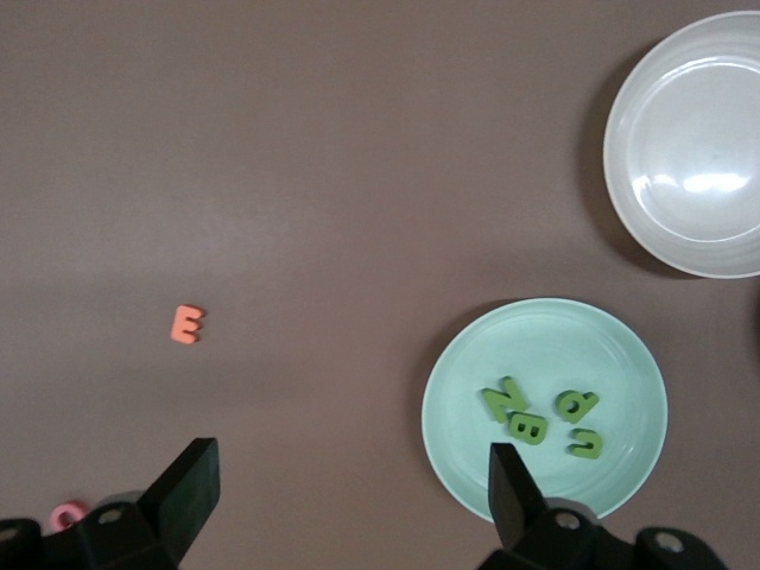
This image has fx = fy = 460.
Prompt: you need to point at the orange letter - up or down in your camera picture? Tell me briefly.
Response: Shift up.

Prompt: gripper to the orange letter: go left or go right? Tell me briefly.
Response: Easy: left.

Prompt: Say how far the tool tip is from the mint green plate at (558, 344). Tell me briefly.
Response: 10.9 inches, roughly.

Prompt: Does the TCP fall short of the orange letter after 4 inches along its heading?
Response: yes

